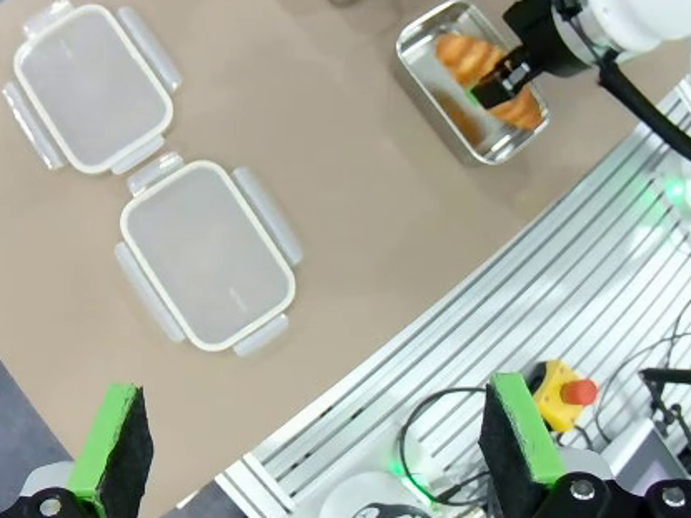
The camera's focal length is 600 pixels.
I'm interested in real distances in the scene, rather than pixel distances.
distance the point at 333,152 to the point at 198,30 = 21.3 cm
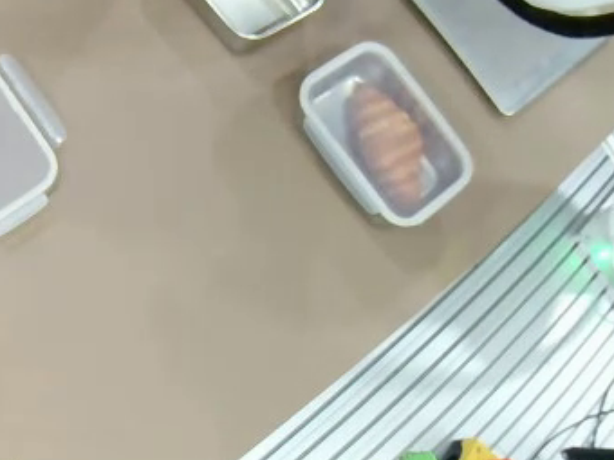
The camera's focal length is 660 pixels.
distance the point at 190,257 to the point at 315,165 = 17.4 cm
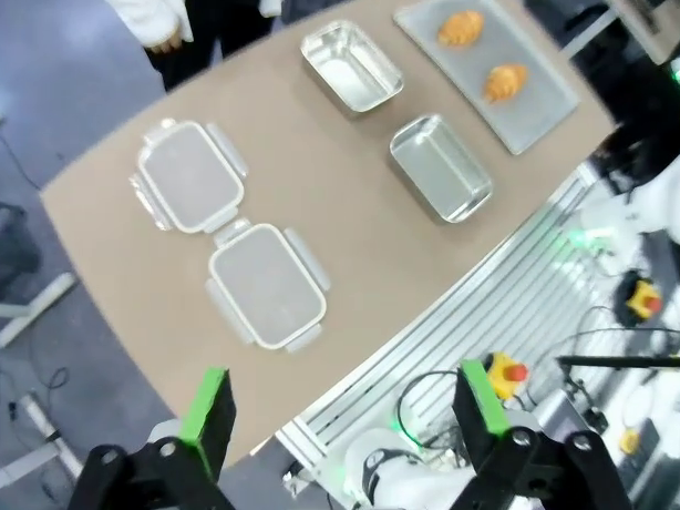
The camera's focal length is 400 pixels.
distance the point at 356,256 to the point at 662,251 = 107.6 cm
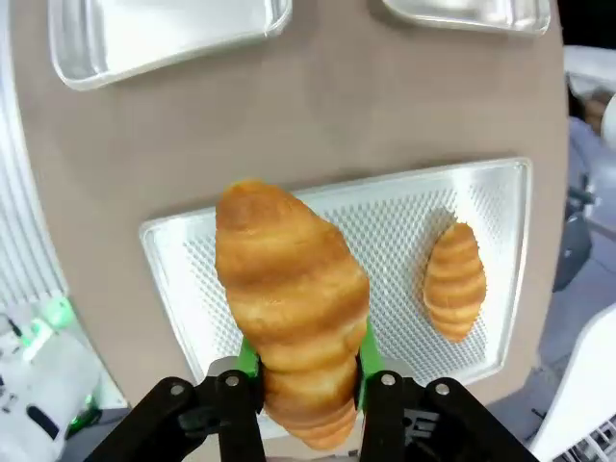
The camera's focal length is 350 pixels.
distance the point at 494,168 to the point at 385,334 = 22.2 cm
